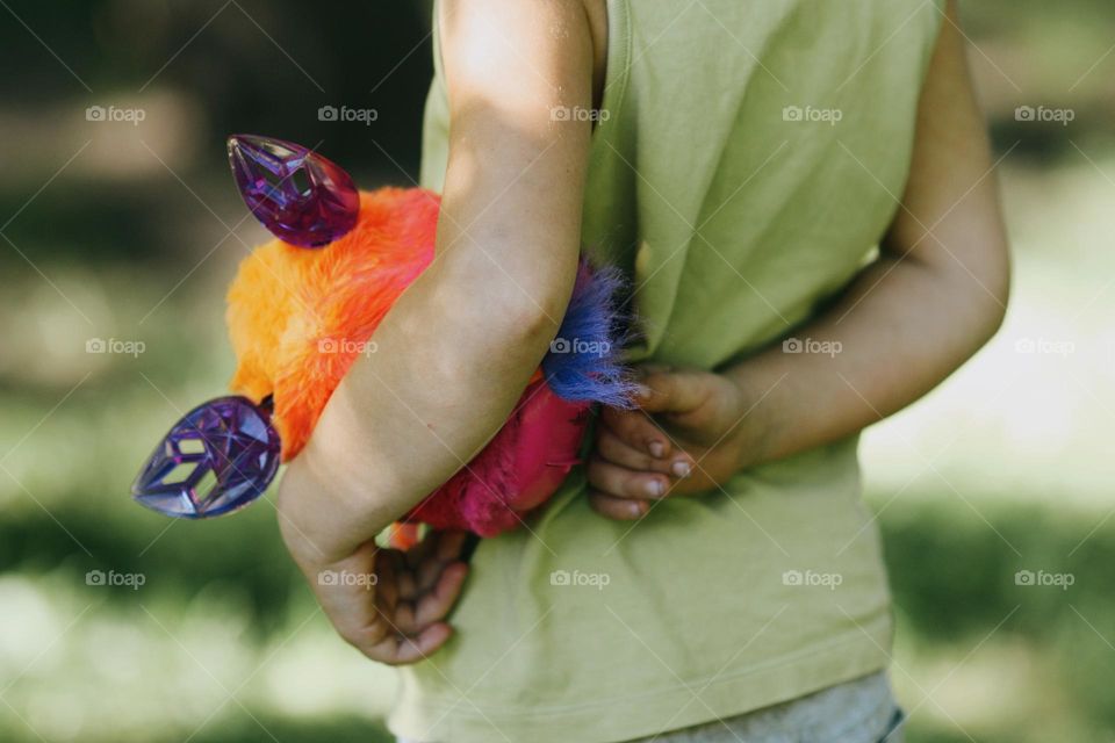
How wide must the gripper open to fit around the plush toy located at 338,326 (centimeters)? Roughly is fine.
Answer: 15cm wide.
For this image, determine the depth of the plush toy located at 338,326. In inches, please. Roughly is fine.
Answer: That's 32in.
